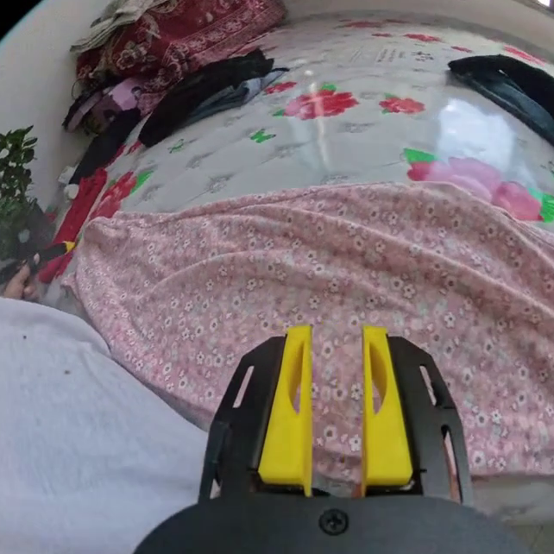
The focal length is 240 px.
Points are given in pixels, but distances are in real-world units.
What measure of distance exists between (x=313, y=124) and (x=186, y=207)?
24.3 cm

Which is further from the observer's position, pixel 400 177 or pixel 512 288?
pixel 400 177

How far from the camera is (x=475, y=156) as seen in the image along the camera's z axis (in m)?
0.25

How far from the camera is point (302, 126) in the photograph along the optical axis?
38.2 centimetres

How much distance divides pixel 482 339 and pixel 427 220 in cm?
12.3

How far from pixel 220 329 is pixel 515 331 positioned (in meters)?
0.28

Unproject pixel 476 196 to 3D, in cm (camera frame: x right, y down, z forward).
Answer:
(22.5, -11.1, 21.8)

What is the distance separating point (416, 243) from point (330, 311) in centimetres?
10.4

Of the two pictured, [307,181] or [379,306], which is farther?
[307,181]

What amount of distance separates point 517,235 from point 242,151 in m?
0.41

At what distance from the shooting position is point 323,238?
0.24 m

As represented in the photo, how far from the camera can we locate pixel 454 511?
2.5cm

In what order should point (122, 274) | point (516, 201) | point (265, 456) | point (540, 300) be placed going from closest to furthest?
point (265, 456), point (540, 300), point (516, 201), point (122, 274)

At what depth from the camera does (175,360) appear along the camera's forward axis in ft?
0.80

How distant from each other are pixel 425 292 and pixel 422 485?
0.18 m

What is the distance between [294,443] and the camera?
0.06 meters

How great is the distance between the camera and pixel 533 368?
11.1 centimetres

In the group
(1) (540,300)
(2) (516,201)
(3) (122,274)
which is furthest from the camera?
(3) (122,274)

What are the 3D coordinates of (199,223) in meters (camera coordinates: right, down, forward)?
(-0.104, -0.074, 0.324)

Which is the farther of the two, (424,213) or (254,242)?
(254,242)

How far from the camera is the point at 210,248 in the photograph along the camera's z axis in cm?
29.4

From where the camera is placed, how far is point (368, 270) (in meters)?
0.21

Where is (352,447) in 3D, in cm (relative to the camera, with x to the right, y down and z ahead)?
(5.6, 13.1, 14.9)
